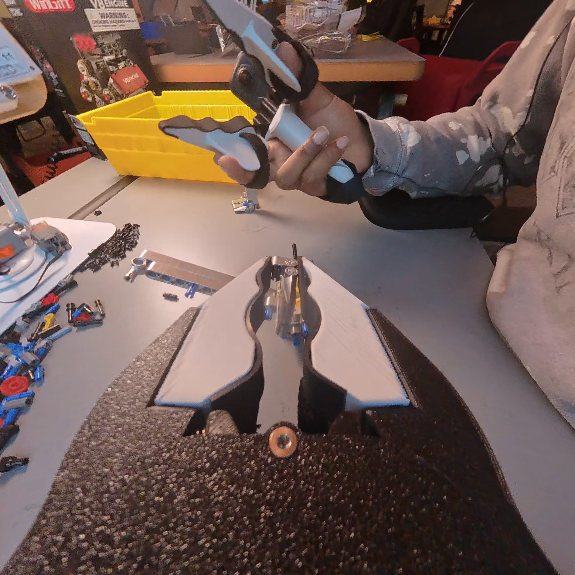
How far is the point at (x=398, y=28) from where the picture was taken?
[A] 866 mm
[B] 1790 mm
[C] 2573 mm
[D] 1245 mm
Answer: C
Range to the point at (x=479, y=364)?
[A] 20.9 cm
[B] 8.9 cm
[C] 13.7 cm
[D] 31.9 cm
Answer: A
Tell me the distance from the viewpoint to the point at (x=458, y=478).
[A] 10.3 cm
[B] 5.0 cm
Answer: B
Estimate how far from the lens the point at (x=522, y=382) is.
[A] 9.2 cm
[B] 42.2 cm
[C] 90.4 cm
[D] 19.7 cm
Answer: D
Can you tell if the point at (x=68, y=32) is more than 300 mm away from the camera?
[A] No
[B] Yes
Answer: B
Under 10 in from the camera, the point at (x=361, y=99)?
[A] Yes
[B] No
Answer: B
